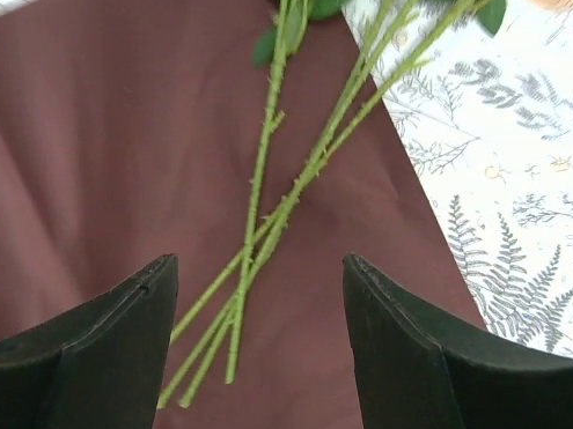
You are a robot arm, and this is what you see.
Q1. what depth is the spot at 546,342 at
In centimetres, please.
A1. It's roughly 30.5 centimetres from the lens.

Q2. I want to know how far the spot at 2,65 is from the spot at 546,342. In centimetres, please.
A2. Somewhere around 43.4 centimetres.

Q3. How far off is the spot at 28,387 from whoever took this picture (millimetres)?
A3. I'd estimate 55 millimetres.

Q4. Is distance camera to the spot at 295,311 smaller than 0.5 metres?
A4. Yes.

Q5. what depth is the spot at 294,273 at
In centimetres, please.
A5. The camera is 31.8 centimetres from the spot at 294,273.

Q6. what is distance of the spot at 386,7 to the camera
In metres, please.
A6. I'd estimate 0.295 metres.

